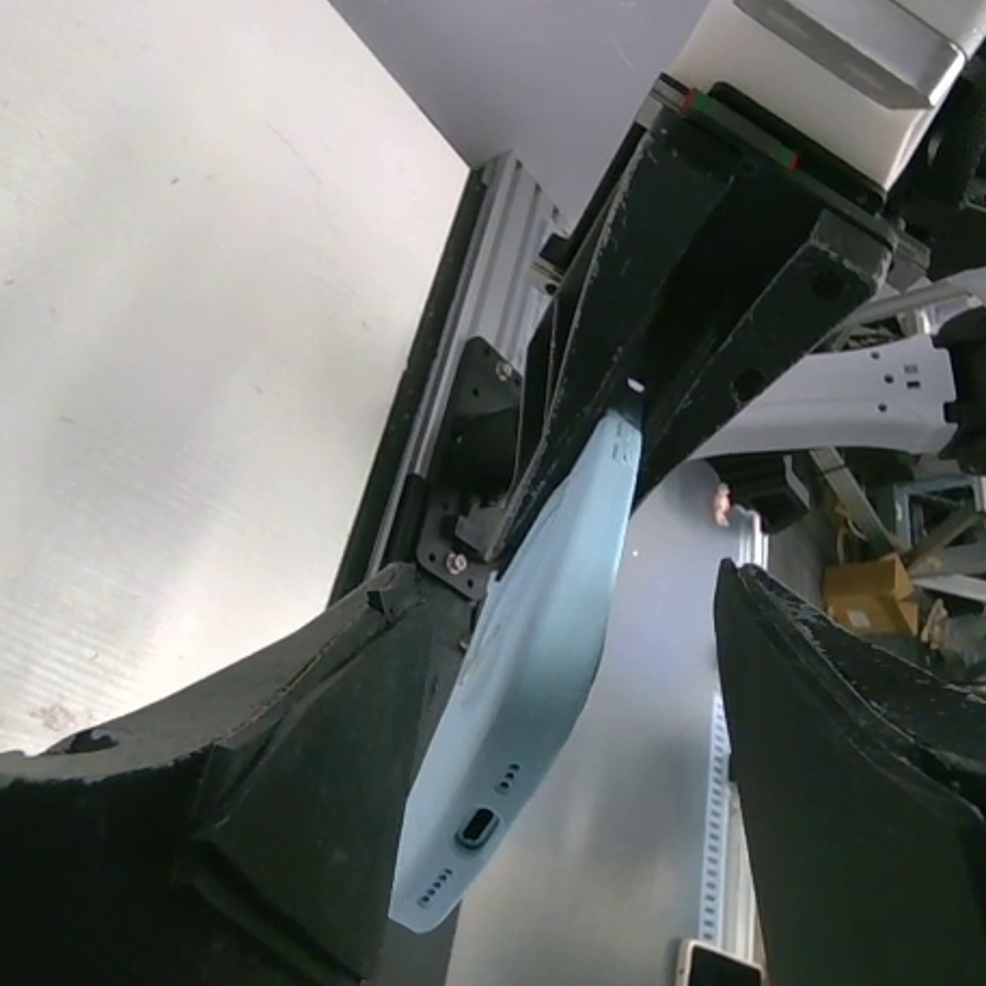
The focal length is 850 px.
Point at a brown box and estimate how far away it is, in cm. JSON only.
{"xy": [870, 598], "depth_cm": 317.0}
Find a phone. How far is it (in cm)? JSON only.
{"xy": [693, 954], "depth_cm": 73.4}
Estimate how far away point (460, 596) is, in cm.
58.4
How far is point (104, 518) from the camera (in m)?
0.40
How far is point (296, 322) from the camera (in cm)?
52.8
